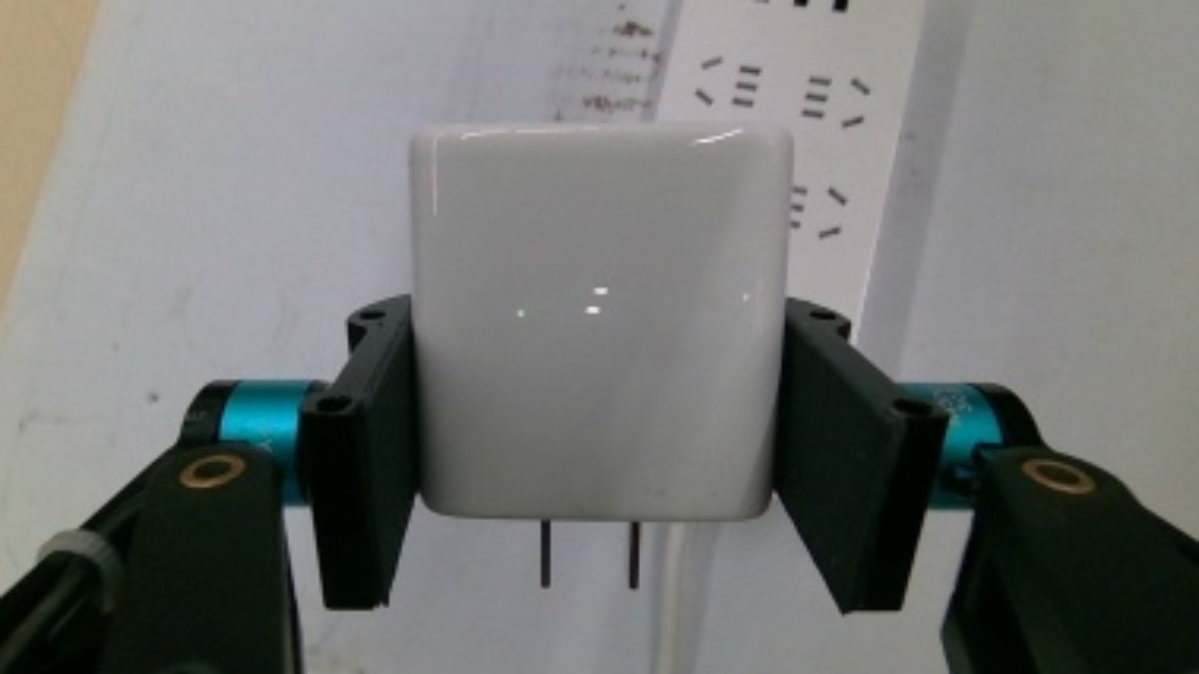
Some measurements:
If you kept only the pixel columns with index above width / 2, would the power strip still be visible?
Yes
If the camera were level and pointing due north, would the power strip be toward the west or east?
East
